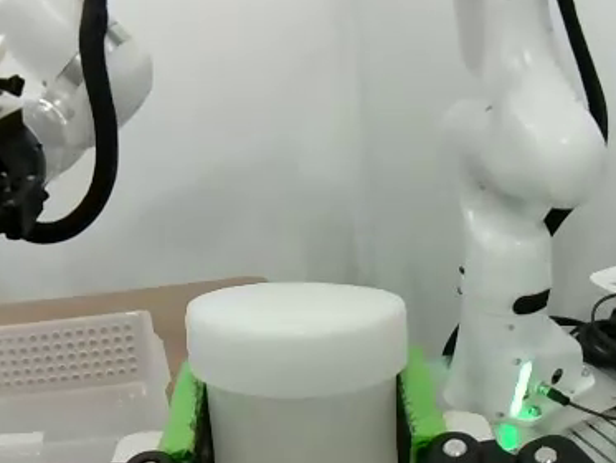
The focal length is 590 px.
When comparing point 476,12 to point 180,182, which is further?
point 180,182

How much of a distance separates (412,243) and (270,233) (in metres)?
0.367

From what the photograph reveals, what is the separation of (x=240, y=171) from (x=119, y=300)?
0.619 meters

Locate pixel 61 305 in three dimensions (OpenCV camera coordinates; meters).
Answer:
(-0.342, 0.102, 0.776)

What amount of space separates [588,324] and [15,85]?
0.882 metres

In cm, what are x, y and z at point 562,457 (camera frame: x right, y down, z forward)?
(4.9, 4.3, 10.2)

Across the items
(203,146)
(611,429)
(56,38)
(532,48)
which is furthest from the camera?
(203,146)

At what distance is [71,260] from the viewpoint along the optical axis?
1.326 metres

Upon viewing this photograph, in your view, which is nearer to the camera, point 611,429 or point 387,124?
point 611,429

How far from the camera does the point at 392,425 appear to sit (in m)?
0.137

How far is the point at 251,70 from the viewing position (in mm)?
1303

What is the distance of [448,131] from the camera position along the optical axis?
70.8cm

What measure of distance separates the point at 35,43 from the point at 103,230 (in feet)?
2.931

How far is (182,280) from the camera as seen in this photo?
4.610 feet

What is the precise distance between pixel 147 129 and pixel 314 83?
39.4 cm

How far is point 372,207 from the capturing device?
145.4cm

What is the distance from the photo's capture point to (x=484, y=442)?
11.5 cm

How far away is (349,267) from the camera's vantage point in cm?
149.1

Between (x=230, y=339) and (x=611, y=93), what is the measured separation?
163.0 centimetres

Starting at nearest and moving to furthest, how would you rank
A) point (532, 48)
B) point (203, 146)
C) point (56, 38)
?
point (56, 38), point (532, 48), point (203, 146)

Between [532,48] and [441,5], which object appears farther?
[441,5]

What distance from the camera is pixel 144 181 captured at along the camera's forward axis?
1314 mm

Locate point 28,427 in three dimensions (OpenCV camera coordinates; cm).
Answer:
(-25.8, 18.2, 49.1)
